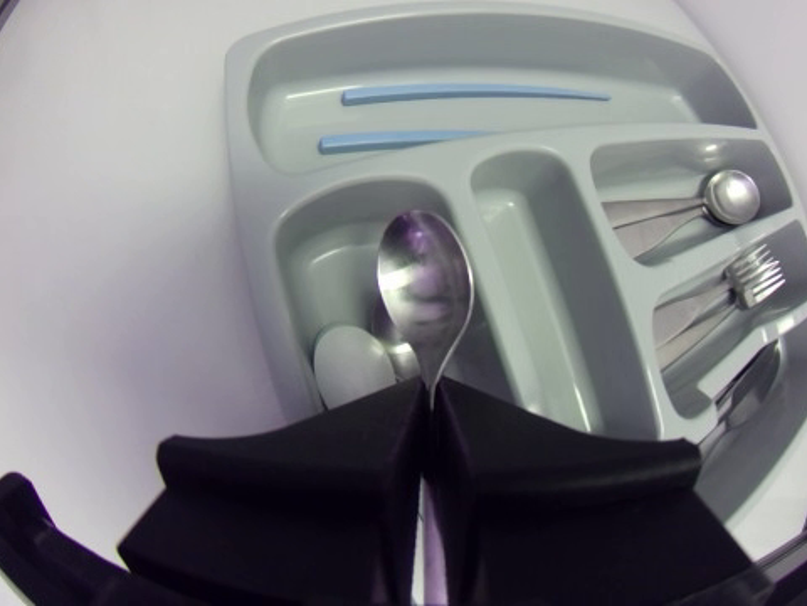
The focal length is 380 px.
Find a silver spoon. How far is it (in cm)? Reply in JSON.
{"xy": [422, 271], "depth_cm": 10.6}
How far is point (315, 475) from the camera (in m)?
0.037
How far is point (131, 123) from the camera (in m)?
0.134
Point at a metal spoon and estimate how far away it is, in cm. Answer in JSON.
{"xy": [646, 219], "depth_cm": 19.3}
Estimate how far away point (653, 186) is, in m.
0.206
